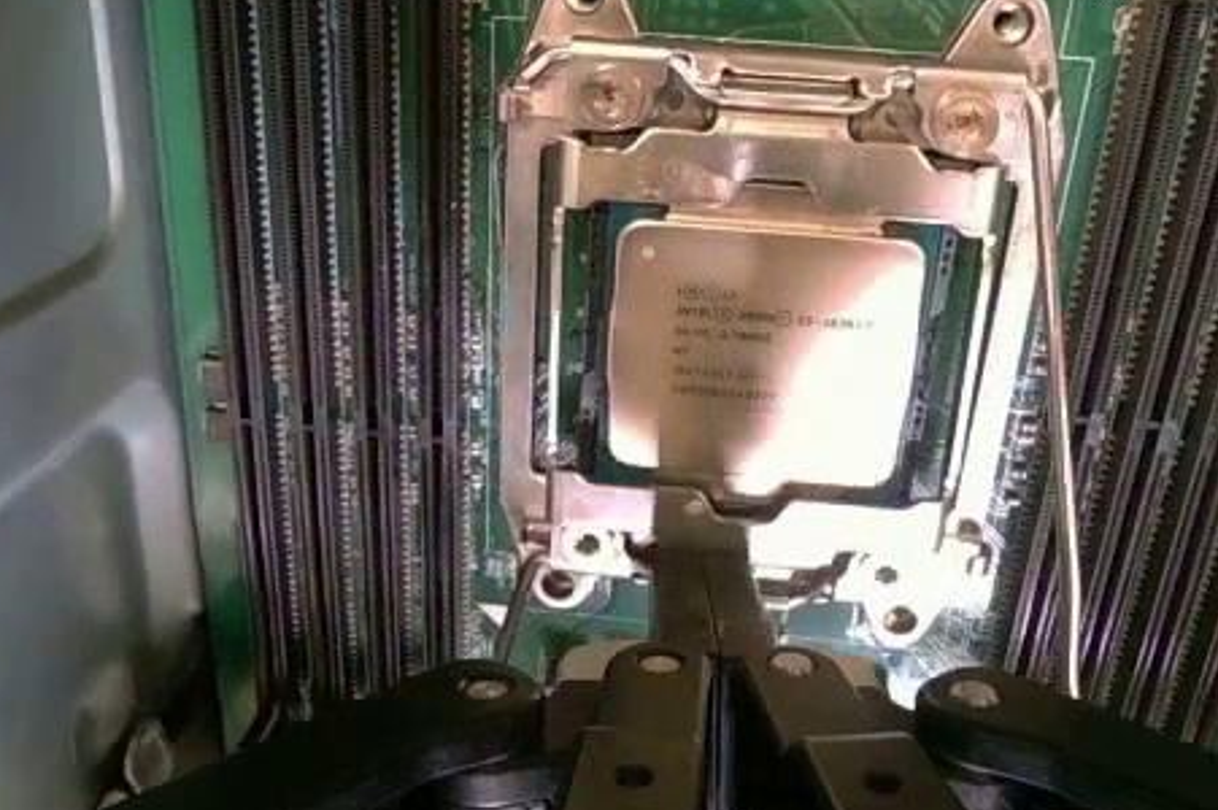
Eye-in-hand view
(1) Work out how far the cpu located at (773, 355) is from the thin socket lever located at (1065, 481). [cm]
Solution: 5.0 cm.
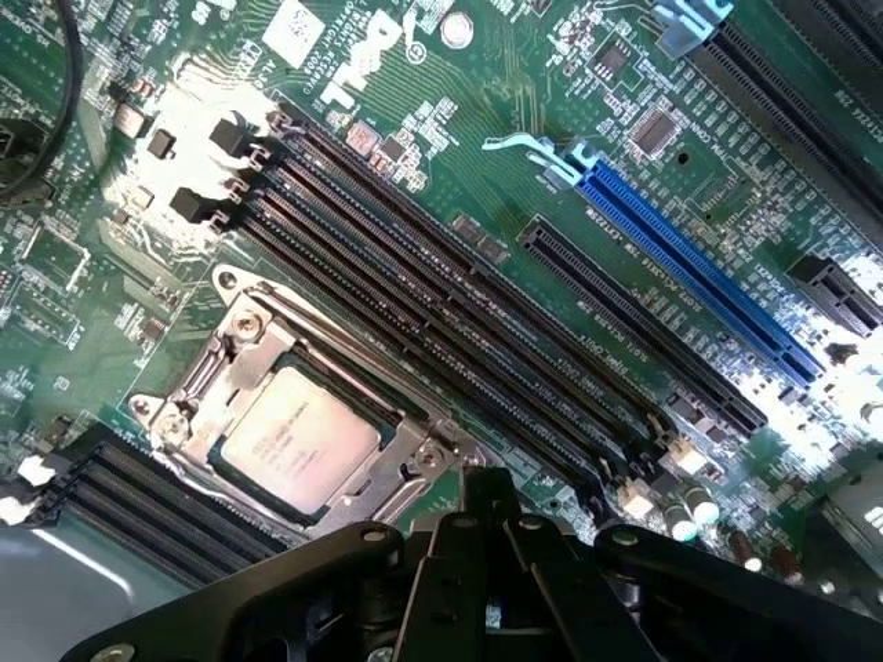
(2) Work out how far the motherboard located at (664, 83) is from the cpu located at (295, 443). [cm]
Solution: 14.5 cm.
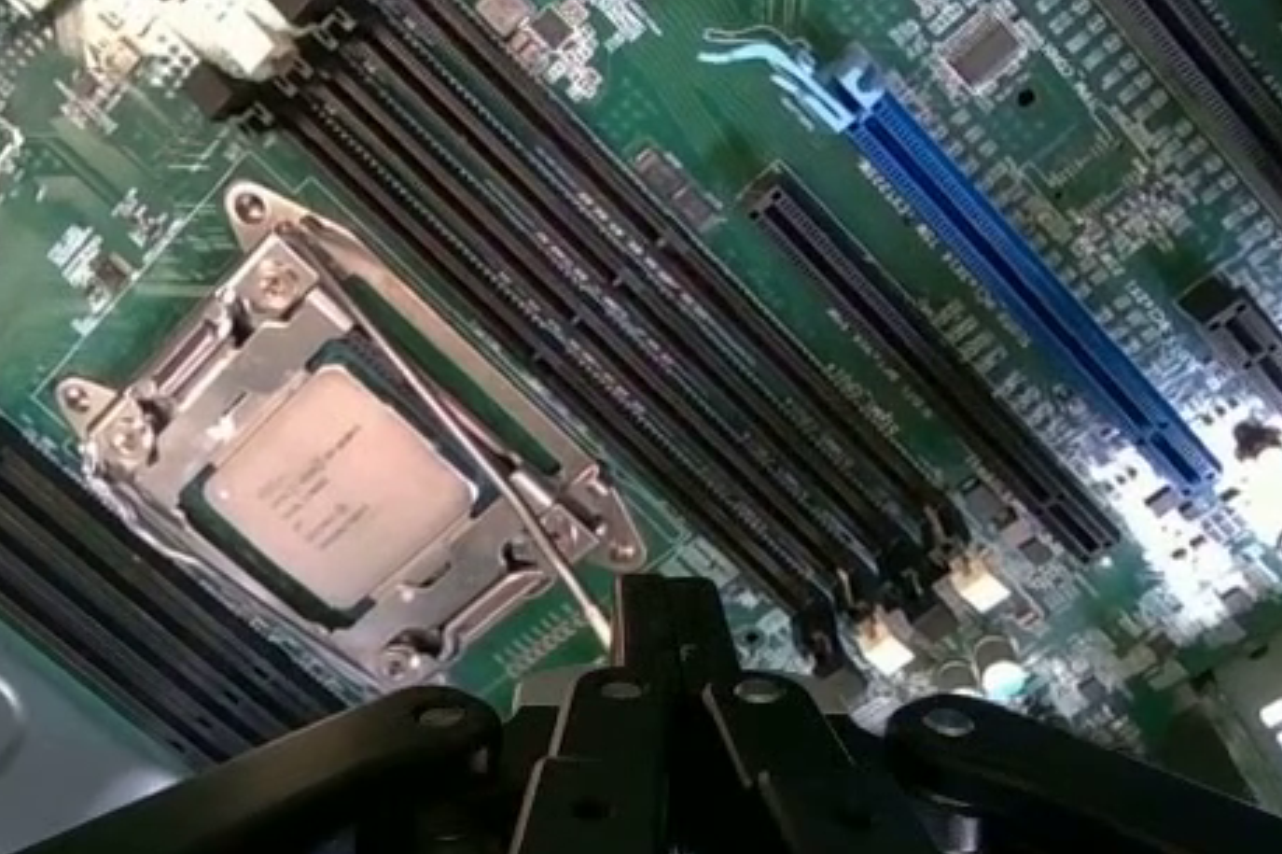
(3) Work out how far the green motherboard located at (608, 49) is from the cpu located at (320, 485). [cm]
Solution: 9.5 cm.
